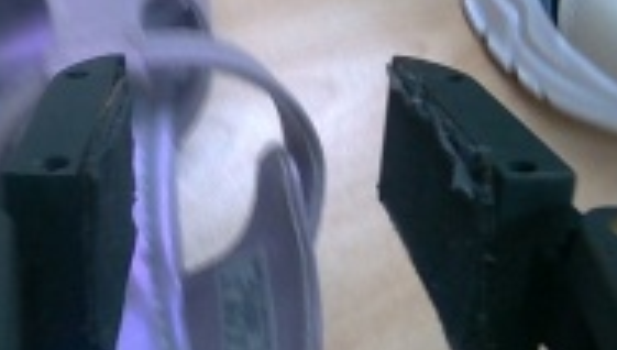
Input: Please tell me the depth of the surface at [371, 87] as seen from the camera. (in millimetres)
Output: 220 millimetres
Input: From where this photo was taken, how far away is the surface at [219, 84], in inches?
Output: 7.8 inches
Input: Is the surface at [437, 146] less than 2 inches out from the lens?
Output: no
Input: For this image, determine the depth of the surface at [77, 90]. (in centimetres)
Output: 9.3 centimetres
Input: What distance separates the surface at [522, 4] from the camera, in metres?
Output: 0.232 metres
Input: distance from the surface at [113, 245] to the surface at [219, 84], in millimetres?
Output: 118 millimetres
